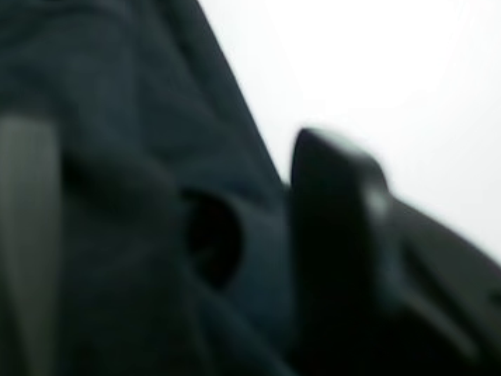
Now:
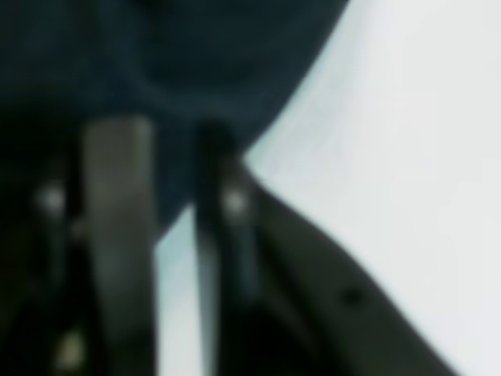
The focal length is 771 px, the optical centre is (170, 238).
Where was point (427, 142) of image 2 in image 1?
out of view
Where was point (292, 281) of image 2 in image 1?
on the gripper
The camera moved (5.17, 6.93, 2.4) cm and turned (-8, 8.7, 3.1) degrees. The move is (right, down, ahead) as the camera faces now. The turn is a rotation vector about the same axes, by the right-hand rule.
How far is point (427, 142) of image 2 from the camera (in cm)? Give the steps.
Same point in image 1: out of view, so can't triangulate
Estimated depth: about 17.7 cm
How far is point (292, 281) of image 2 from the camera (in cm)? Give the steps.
Same point in image 1: it moves with the camera, so can't triangulate
Estimated depth: about 8.5 cm
